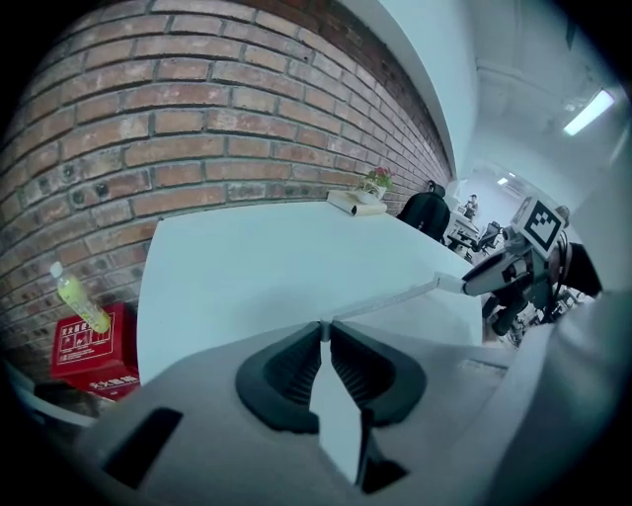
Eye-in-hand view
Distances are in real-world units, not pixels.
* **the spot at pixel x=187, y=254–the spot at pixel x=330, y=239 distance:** 11.0 inches.
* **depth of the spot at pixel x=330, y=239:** 13.2 inches.
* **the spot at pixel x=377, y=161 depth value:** 25.5 inches.
